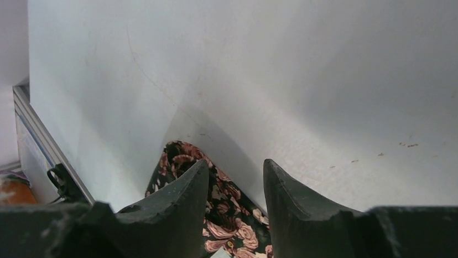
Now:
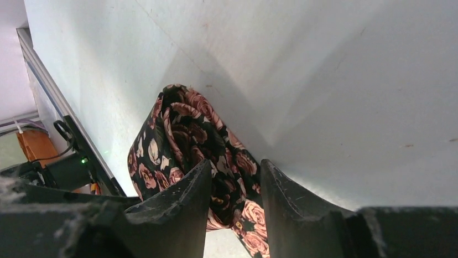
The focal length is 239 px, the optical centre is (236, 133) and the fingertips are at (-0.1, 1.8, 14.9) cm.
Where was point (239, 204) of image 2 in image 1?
[230, 221]
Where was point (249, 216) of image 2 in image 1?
[238, 234]
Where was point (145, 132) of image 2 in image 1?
[158, 179]
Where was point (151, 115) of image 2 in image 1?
[160, 165]
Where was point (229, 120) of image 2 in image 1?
[218, 160]
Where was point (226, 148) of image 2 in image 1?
[217, 179]
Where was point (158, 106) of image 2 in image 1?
[165, 158]
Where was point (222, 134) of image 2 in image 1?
[213, 171]
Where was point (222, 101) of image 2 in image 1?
[213, 144]
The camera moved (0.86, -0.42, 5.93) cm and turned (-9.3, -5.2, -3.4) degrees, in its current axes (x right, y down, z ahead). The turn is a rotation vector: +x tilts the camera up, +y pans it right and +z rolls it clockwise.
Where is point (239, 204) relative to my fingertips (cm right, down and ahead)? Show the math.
Match in image 1: (230, 221)
Lens distortion: small
Corrected for the turn = (230, 221) rotated by (9.3, 5.2, 3.4) degrees = (248, 179)
Disparity in y = 179 - 204 = -25 px
Pixels from centre = 179 - 133 = 46 px
Depth = (focal length * move down - pixels from centre * move ahead) / disparity = (239 * (-0.42) - 46 * 5.93) / (-25) = (-100.38 - 272.78) / (-25) = -373.16 / (-25) = 14.9 cm
Right of the camera = (x - centre x) * depth / focal length = (239 - 236) * 14.9 / 239 = 0.2 cm
Down from the camera = (y - centre y) * depth / focal length = (204 - 133) * 14.9 / 239 = 4.4 cm
From the fingertips = (right, down, depth) - fingertips = (0.2, 4.4, 14.9) - (-0.1, 1.8, 14.9) = (0.3, 2.6, 0.0) cm
Would closing now pinch that exact spot? maybe
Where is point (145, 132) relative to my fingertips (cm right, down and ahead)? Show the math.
Match in image 1: (158, 179)
Lens distortion: small
Corrected for the turn = (158, 179) rotated by (9.3, 5.2, 3.4) degrees = (181, 135)
Disparity in x = 181 - 145 = 36 px
Pixels from centre = 181 - 236 = -55 px
Depth = (focal length * move right - pixels from centre * move ahead) / disparity = (239 * 0.86 - (-55) * 5.93) / 36 = (205.54 - (-326.15)) / 36 = 531.69 / 36 = 14.8 cm
Right of the camera = (x - centre x) * depth / focal length = (145 - 236) * 14.8 / 239 = -5.6 cm
Down from the camera = (y - centre y) * depth / focal length = (132 - 133) * 14.8 / 239 = -0.1 cm
From the fingertips = (right, down, depth) - fingertips = (-5.6, -0.1, 14.8) - (-0.1, 1.8, 14.9) = (-5.5, -1.9, -0.1) cm
Would closing now pinch that exact spot? no
